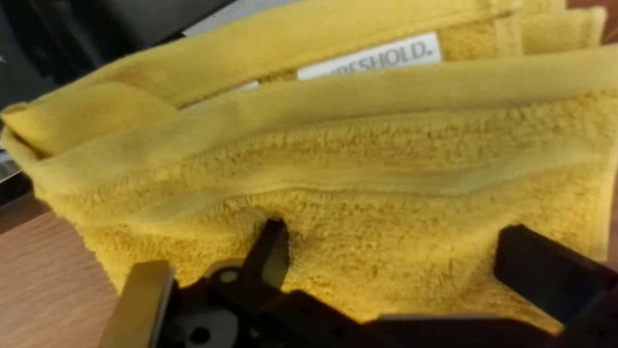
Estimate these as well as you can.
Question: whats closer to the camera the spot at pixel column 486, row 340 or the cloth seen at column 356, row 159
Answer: The spot at pixel column 486, row 340

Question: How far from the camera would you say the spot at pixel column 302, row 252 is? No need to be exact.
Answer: 0.15 m

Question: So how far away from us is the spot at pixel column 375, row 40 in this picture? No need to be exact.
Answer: 0.13 m

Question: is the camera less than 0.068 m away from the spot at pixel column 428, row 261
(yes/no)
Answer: No

